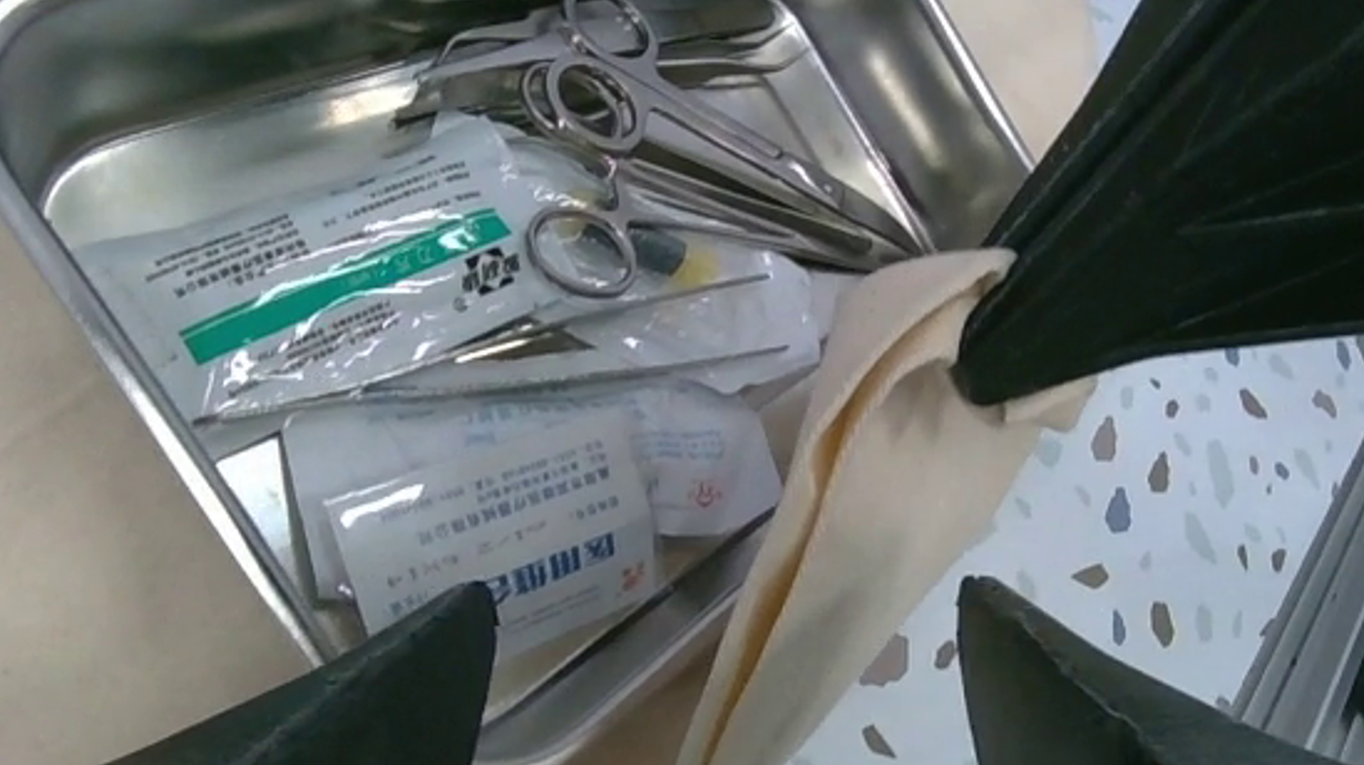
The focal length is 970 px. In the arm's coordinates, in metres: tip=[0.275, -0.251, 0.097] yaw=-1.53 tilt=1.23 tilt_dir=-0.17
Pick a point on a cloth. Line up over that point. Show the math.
Cloth: pixel (122, 627)
Where the gripper would land: (727, 595)
Error right in the image ≈ -0.080 m
Error up in the image ≈ -0.001 m
Image right, in the arm's axes = (cos(yaw), sin(yaw)) = (cos(-1.53), sin(-1.53)) = (0.041, -0.999)
Image up, in the arm's axes = (-sin(yaw), cos(yaw)) = (0.999, 0.041)
Move = error right × image right + error up × image up = -0.080 × (0.041, -0.999) + (-0.001) × (0.999, 0.041) = (-0.004, 0.080) m
Target = tip + move = (0.275, -0.251) + (-0.004, 0.080) = (0.271, -0.171) m
Distance to move = √((-0.004)² + 0.080²) = 0.080 m
Lined up already (within 0.02 m)? 0.080 ≥ 0.02, so no
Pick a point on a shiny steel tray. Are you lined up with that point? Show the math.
Shiny steel tray: pixel (165, 90)
Where the gripper would land: (727, 595)
Error right in the image ≈ -0.093 m
Error up in the image ≈ 0.104 m
Image right, in the arm's axes = (cos(yaw), sin(yaw)) = (cos(-1.53), sin(-1.53)) = (0.041, -0.999)
Image up, in the arm's axes = (-sin(yaw), cos(yaw)) = (0.999, 0.041)
Move = error right × image right + error up × image up = -0.093 × (0.041, -0.999) + 0.104 × (0.999, 0.041) = (0.100, 0.097) m
Target = tip + move = (0.275, -0.251) + (0.100, 0.097) = (0.375, -0.154) m
Distance to move = √(0.100² + 0.097²) = 0.139 m
Lined up (within 0.02 m)? 0.139 ≥ 0.02, so no
